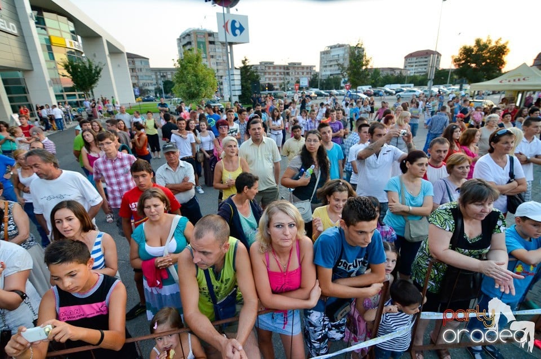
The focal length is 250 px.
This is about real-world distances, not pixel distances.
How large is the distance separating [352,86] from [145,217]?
25.9m

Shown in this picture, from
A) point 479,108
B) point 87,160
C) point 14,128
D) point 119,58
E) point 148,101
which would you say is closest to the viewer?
point 87,160

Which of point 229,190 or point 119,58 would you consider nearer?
point 229,190

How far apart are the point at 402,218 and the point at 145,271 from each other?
2.79 metres

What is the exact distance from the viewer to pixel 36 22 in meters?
23.5

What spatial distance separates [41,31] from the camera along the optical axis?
2367 centimetres

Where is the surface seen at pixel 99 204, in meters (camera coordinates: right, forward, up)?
(-2.21, 3.27, -0.32)

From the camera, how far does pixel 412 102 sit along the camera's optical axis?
47.0ft

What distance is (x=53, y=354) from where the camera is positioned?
63.7 inches

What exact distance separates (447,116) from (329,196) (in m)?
7.84

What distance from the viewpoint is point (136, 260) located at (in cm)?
251

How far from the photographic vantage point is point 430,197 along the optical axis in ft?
9.46

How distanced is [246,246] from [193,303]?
43.2 inches

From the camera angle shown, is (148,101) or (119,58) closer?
(119,58)

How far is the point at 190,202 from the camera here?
3953 mm

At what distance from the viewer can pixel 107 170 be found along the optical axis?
3.79 metres

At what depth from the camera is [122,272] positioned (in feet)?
12.6

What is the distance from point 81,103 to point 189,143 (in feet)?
104

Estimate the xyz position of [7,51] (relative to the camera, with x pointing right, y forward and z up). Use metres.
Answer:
(-18.33, 17.58, 8.92)

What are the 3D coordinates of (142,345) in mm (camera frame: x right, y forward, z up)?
(-1364, 2699, -1773)

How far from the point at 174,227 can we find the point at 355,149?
3.15 m

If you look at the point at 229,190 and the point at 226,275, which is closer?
the point at 226,275

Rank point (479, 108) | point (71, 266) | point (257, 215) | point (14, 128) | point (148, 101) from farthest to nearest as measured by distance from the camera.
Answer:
point (148, 101)
point (479, 108)
point (14, 128)
point (257, 215)
point (71, 266)
